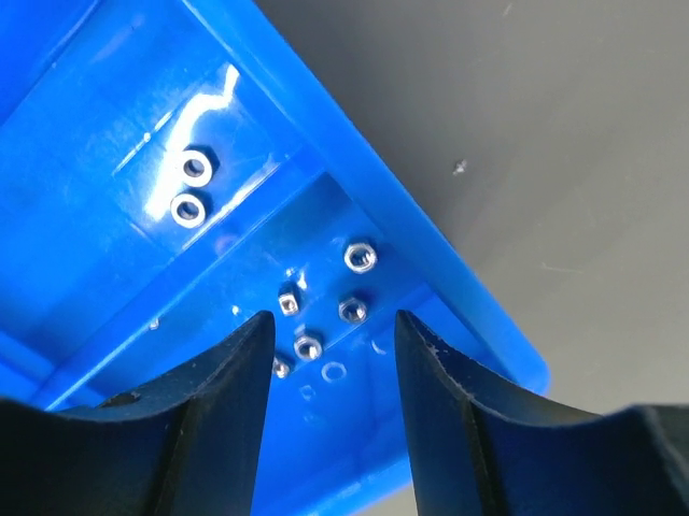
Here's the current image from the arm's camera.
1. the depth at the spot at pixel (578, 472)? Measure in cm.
approximately 4.1 centimeters
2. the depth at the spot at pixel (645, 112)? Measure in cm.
approximately 17.0 centimeters
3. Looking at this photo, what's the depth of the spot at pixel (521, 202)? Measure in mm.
approximately 186 millimeters
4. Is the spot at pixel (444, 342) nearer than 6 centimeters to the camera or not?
no
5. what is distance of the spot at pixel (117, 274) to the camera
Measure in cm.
approximately 19.2 centimeters
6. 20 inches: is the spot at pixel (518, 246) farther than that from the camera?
no
